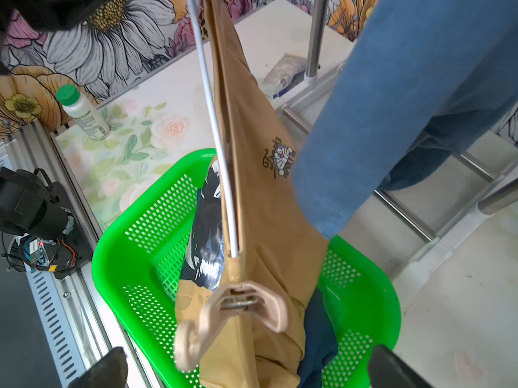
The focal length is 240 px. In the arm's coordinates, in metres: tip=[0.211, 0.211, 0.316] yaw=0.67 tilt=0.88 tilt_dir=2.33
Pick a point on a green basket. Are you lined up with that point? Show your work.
Green basket: pixel (138, 255)
Spot straight below the gripper: (266, 341)
Error right in the picture ≈ -0.212 m
Error up in the picture ≈ 0.114 m
Picture right, in the arm's axes = (cos(yaw), sin(yaw)) = (cos(0.67), sin(0.67)) = (0.784, 0.621)
Picture up, in the arm's axes = (-sin(yaw), cos(yaw)) = (-0.621, 0.784)
Move = error right × picture right + error up × picture up = -0.212 × (0.784, 0.621) + 0.114 × (-0.621, 0.784) = (-0.237, -0.042) m
Target = tip + move = (0.211, 0.211) + (-0.237, -0.042) = (-0.026, 0.169) m
Distance to move = √((-0.237)² + (-0.042)²) = 0.241 m
Lined up (within 0.02 m)? 0.241 ≥ 0.02, so no
